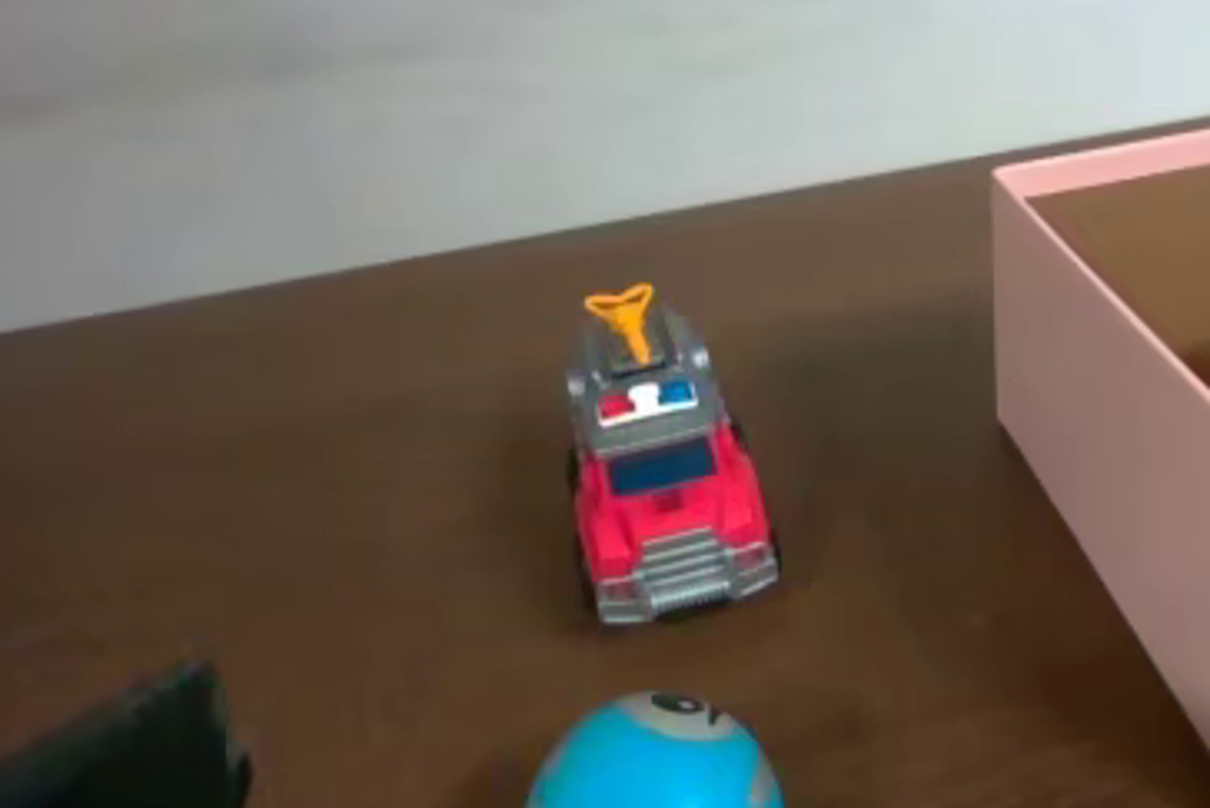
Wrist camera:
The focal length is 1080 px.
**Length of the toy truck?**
I'd put the toy truck at 4.3 inches.

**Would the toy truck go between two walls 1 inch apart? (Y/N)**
N

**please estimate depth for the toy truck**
Depth: 12.9 inches.

